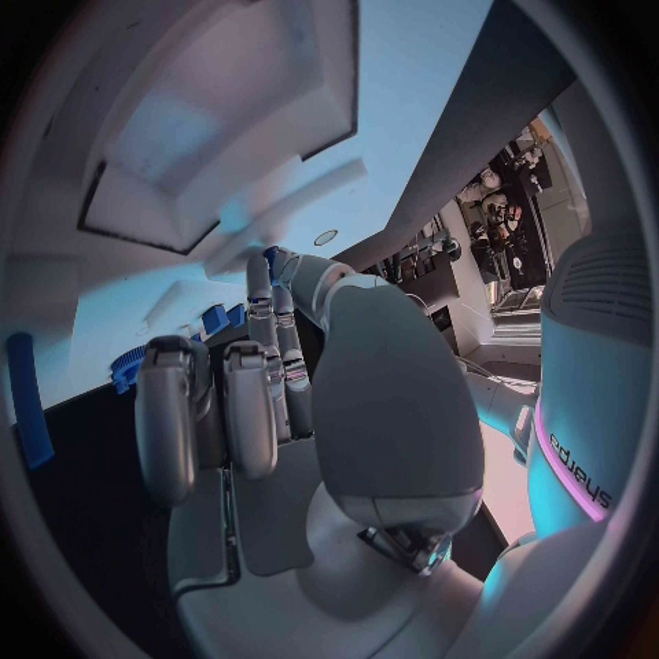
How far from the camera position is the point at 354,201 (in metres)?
0.122

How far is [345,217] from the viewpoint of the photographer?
0.463ft

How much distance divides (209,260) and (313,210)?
0.069 metres

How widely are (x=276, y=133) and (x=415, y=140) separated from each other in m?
0.097

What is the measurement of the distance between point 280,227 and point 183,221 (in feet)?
0.216

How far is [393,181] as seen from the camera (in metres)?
0.124

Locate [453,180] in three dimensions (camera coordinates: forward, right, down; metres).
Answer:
(0.179, 0.170, -0.155)

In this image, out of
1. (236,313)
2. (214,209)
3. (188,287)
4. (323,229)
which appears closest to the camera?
(214,209)

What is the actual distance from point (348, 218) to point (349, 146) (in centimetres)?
7.5

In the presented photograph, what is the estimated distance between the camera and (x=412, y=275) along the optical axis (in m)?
1.365

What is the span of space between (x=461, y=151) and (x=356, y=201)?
0.401ft

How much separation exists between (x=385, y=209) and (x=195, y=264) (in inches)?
6.94

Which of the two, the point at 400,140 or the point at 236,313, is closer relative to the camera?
the point at 400,140

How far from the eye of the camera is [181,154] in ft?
0.089

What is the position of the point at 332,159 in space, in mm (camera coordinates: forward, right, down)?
(77, 4, -66)

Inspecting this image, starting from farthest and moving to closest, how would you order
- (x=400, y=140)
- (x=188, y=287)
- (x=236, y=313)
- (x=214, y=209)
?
1. (x=236, y=313)
2. (x=188, y=287)
3. (x=400, y=140)
4. (x=214, y=209)

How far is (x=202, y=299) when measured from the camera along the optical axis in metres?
0.134

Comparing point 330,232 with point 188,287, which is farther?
point 330,232

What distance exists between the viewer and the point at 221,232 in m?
0.085

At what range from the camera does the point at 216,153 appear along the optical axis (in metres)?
0.033

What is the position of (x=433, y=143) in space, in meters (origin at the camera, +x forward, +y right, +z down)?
(0.100, 0.083, -0.112)

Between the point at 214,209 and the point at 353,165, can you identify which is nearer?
the point at 214,209

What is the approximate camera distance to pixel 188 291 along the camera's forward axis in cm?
10.9
